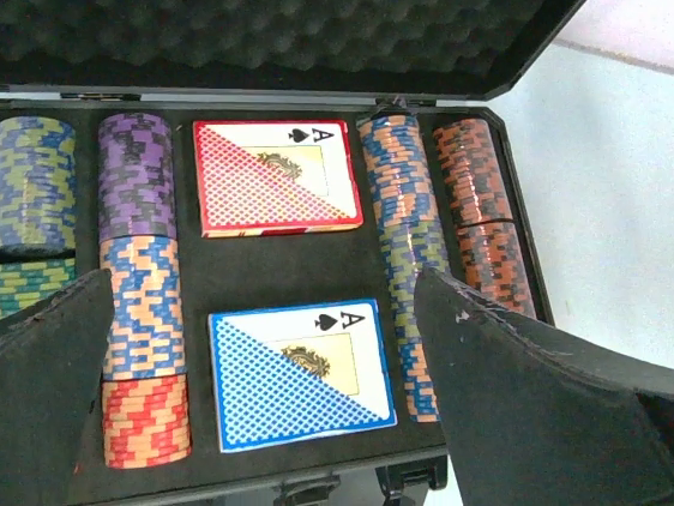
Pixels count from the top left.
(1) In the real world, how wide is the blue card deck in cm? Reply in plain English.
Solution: I'd say 8.9 centimeters.
